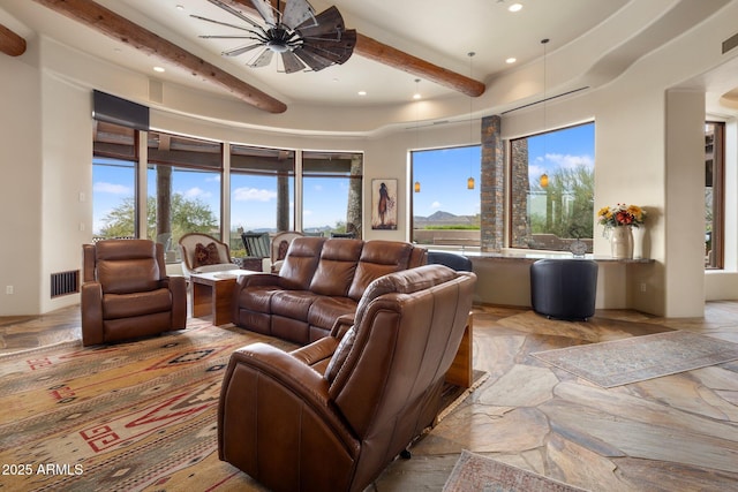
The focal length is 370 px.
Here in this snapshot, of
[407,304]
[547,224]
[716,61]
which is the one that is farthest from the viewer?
[547,224]

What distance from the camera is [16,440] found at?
2.04m

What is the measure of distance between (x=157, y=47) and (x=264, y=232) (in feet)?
14.3

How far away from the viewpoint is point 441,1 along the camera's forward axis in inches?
168

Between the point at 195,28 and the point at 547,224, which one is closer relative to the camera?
the point at 195,28

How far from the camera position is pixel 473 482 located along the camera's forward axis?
1736 mm

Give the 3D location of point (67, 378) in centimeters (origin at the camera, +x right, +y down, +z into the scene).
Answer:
(-234, 103, 287)

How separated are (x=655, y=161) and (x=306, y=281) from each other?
4.71 metres

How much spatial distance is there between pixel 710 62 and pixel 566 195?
102 inches

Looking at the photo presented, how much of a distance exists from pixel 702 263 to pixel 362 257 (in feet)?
14.7

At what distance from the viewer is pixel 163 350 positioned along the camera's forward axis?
3.54 metres

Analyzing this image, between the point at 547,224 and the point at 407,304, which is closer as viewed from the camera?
the point at 407,304

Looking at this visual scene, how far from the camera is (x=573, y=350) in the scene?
11.8ft

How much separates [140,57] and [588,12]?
6.03 meters

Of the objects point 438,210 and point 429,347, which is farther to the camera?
point 438,210

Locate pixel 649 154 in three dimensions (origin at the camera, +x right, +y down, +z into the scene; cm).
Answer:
(369, -120, 486)

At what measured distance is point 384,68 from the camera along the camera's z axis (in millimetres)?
5953

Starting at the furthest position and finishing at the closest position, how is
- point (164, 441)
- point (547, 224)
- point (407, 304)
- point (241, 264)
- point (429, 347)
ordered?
point (241, 264), point (547, 224), point (164, 441), point (429, 347), point (407, 304)

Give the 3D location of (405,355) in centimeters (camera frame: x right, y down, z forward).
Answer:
(13, 39, 131)

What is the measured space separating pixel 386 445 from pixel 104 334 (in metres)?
3.34

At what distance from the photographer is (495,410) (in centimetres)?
243

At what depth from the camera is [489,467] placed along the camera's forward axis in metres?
1.85

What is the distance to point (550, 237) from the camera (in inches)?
259
